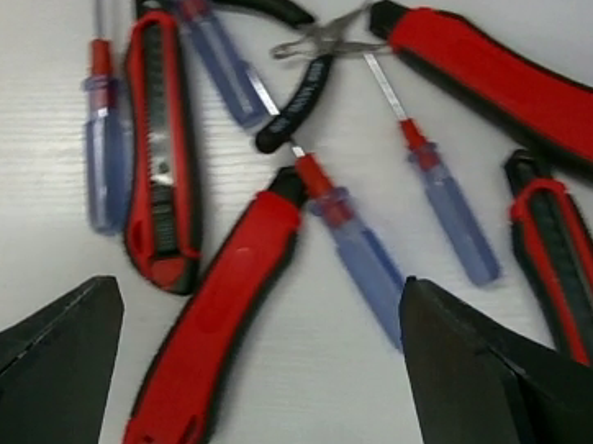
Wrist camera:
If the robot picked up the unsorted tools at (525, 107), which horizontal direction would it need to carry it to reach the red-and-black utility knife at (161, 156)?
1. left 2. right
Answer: 1. left
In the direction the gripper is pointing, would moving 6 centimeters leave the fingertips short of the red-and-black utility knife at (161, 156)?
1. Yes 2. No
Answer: 1. Yes
